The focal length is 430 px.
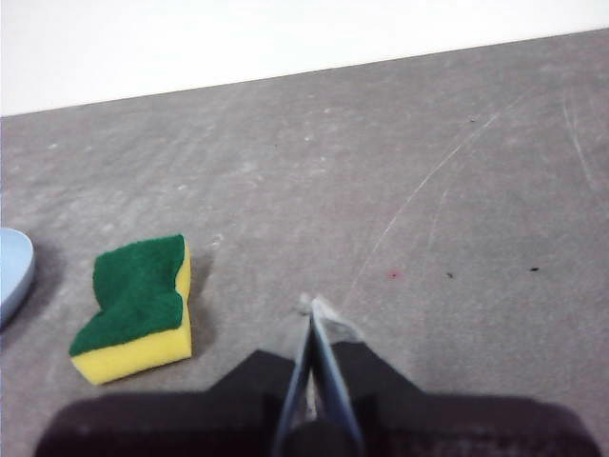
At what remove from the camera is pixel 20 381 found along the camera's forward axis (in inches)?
11.29

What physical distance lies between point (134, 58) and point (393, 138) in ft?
1.79

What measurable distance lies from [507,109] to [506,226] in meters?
0.22

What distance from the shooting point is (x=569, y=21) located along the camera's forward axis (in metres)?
0.67

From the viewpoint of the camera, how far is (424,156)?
1.428 ft

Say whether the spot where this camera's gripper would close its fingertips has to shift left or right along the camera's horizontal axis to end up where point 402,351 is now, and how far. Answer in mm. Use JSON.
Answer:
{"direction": "right", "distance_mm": 53}

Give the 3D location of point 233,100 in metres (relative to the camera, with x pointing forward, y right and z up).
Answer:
(0.700, -0.128, 0.207)

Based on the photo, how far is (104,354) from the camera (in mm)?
256

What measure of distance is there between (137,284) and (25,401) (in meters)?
0.10

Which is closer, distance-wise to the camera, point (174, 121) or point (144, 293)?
point (144, 293)

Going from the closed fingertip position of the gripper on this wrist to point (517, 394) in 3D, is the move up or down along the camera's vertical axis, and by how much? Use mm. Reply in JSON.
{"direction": "down", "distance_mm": 59}

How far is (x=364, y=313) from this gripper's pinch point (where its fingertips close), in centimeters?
15.4

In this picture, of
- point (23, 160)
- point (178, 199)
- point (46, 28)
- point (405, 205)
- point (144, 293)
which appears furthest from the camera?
point (46, 28)

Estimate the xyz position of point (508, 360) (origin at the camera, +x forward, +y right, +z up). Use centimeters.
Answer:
(23.6, 10.8, -7.3)

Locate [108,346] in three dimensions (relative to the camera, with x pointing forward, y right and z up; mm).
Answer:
(254, -120, -70)

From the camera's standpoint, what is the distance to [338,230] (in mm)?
359

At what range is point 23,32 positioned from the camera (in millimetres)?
767

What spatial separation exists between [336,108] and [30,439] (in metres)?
0.49

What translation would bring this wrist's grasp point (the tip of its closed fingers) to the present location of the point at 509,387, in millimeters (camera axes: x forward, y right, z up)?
(90, 103, -57)

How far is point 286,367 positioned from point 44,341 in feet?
0.98

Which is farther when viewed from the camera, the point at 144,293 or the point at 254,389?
the point at 144,293

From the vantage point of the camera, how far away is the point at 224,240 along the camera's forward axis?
0.38 m

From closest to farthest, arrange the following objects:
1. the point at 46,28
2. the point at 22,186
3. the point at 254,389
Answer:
the point at 254,389
the point at 22,186
the point at 46,28

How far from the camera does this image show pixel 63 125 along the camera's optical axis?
751mm

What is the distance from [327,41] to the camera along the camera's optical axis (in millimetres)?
727

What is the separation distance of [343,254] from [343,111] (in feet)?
0.98

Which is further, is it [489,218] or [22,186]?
[22,186]
